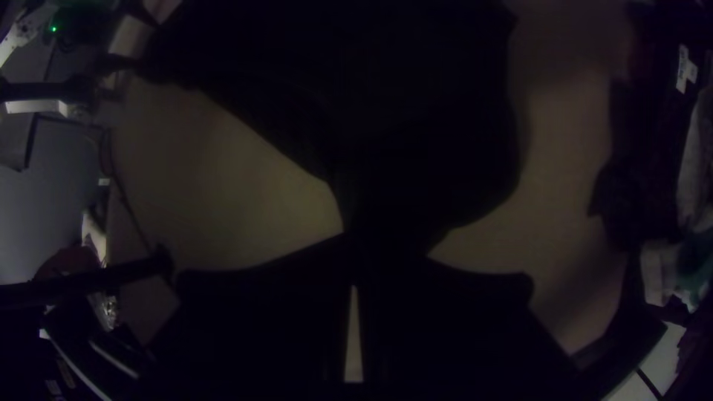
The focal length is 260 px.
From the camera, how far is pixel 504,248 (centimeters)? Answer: 16.9 cm
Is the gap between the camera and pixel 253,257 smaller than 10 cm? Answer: No
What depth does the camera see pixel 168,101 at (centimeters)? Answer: 27.6 cm
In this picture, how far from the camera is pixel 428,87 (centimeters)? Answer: 16.4 cm
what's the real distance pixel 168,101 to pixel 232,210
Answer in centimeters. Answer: 19.8 cm
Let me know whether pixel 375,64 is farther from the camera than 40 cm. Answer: No
